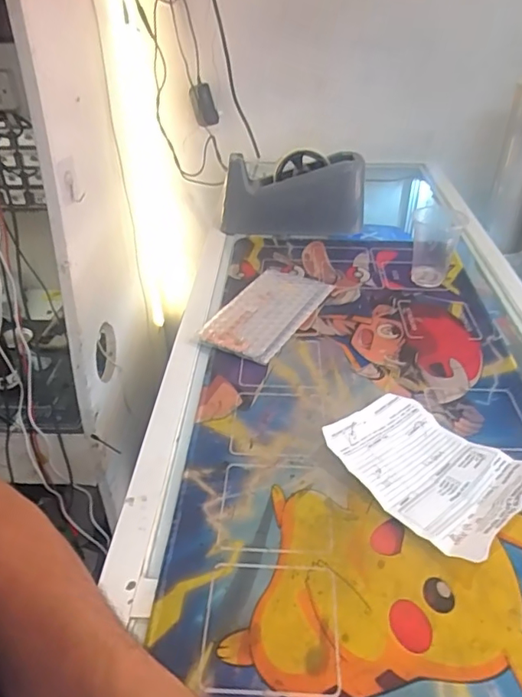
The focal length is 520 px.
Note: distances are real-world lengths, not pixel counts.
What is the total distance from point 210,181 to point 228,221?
0.34 meters

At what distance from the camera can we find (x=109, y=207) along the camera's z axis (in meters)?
0.89

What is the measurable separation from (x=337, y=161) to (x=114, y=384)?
0.52 metres

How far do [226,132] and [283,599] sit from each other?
92.9 cm

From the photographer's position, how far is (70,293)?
0.75 metres

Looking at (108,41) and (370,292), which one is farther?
(108,41)

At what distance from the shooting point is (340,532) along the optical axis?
0.36 meters

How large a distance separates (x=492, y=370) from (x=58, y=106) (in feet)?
2.19

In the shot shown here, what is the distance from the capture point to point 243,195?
74.9 cm

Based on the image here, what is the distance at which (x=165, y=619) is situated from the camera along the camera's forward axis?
313mm

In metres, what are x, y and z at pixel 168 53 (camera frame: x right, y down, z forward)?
(-0.170, -0.538, 0.956)

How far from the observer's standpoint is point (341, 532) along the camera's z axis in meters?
0.36

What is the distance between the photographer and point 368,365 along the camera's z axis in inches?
19.96

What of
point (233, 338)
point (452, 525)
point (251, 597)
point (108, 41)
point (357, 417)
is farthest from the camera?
point (108, 41)

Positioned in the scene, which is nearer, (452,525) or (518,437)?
(452,525)

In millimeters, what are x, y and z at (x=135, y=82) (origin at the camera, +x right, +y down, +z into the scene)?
(-235, -496, 975)

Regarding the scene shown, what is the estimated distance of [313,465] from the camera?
15.95 inches

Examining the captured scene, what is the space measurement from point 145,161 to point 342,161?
1.673ft

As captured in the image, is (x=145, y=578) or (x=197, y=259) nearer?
(x=145, y=578)

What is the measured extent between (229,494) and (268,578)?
0.07 meters

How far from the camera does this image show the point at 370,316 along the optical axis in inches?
22.74

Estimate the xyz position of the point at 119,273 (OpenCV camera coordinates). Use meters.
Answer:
(-0.260, -0.137, 0.963)

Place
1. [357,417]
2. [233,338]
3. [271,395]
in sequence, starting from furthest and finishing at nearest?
[233,338] > [271,395] > [357,417]
